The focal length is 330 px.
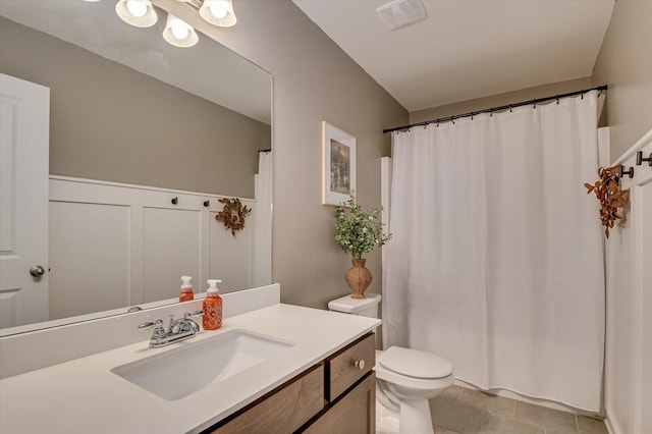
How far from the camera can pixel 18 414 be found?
2.03 feet

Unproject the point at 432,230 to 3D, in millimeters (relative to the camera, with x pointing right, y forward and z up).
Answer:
(818, 2510, -106)

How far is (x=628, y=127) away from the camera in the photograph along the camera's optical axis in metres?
1.58

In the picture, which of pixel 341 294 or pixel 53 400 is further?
pixel 341 294

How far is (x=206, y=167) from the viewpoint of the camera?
1301 mm

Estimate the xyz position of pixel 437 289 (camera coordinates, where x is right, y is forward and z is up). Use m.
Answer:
(0.85, 2.50, -0.56)

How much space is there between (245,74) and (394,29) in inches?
41.7

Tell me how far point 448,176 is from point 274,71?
1520 millimetres

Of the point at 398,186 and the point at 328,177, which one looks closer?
the point at 328,177

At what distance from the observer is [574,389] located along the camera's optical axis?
2062 millimetres

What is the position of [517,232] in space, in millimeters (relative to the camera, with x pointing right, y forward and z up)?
(1314, 2246, -109)

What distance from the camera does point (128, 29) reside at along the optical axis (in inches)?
42.3

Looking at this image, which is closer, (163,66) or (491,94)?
(163,66)

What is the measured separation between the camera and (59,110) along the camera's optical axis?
90 cm

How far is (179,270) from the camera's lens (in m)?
1.19

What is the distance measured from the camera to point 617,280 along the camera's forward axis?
5.76ft

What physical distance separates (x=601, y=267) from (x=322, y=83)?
2.02 m

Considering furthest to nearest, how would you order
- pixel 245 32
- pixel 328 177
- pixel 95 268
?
pixel 328 177 → pixel 245 32 → pixel 95 268

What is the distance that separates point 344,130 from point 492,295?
157 centimetres

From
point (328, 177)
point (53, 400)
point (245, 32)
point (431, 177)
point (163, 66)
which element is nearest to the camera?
point (53, 400)

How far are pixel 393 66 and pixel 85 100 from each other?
2.07m

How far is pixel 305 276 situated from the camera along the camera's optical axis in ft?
5.98

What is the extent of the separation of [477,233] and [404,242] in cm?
54
